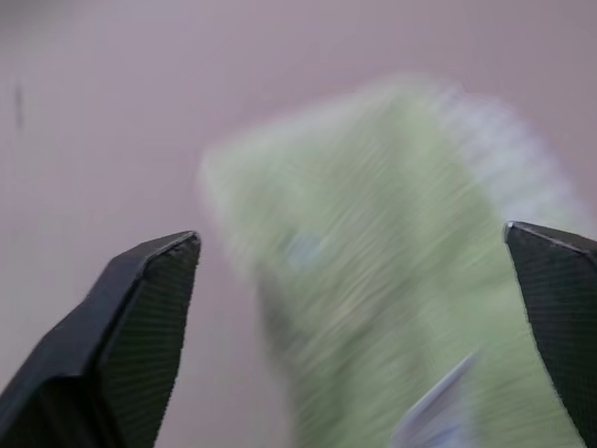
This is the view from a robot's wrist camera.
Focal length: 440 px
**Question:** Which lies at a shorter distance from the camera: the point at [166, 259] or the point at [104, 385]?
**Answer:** the point at [104, 385]

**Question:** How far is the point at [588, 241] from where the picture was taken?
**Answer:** approximately 3.1 in

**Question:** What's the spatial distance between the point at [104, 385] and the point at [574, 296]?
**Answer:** approximately 3.1 in

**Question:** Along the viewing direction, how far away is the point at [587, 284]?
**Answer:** approximately 2.8 in

